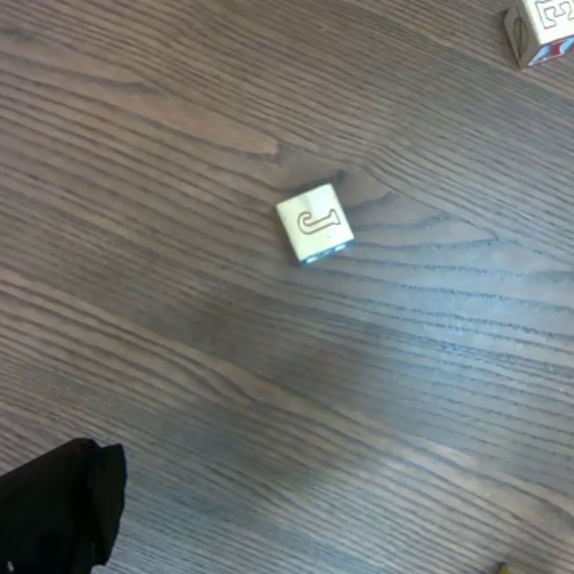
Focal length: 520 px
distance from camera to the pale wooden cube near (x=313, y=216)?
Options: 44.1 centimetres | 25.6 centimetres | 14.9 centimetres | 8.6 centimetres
25.6 centimetres

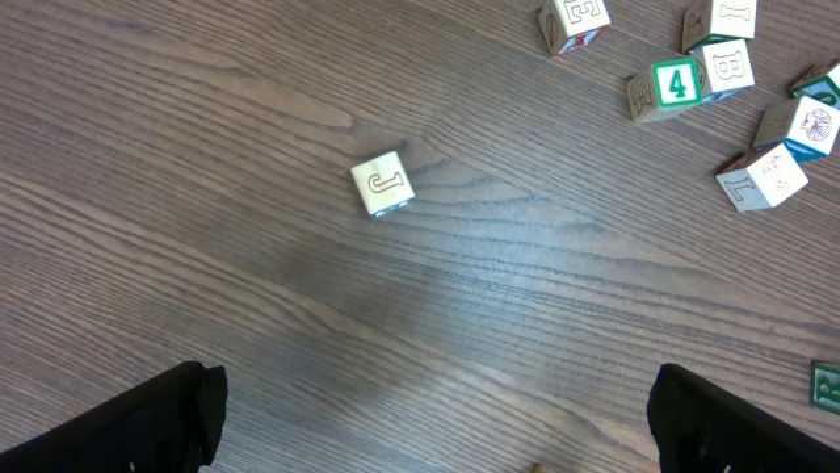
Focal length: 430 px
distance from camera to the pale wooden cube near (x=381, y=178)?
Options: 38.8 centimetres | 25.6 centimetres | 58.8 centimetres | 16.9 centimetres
25.6 centimetres

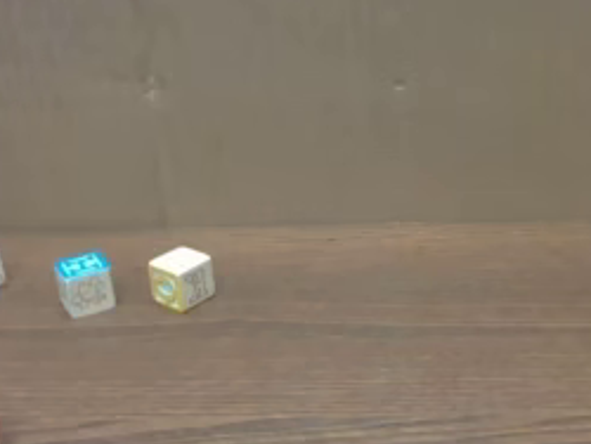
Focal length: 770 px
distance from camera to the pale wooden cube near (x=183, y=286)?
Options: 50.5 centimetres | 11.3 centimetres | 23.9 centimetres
50.5 centimetres

